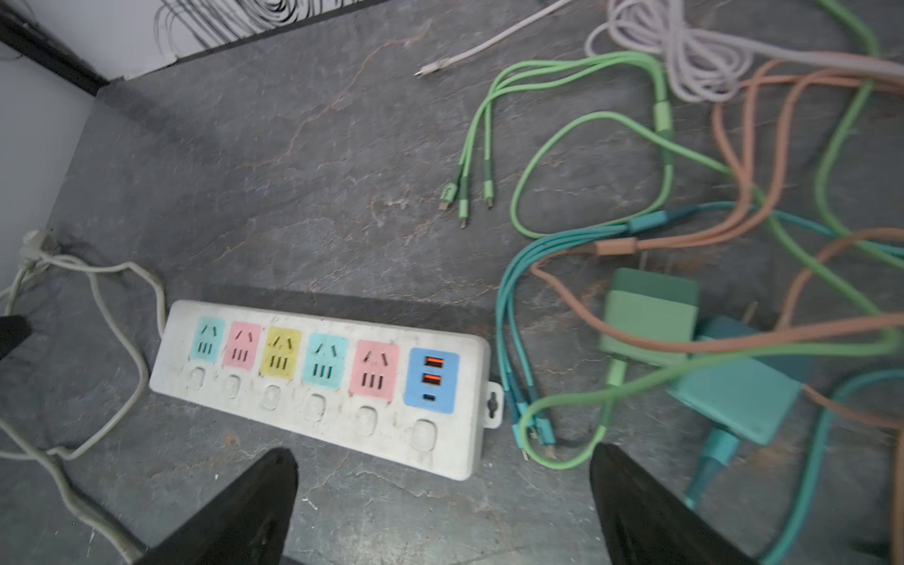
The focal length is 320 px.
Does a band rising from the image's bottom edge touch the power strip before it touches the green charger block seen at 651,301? yes
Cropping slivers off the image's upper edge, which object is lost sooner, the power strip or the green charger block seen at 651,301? the green charger block
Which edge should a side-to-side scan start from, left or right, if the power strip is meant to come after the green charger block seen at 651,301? right
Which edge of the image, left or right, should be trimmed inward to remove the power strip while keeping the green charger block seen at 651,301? left
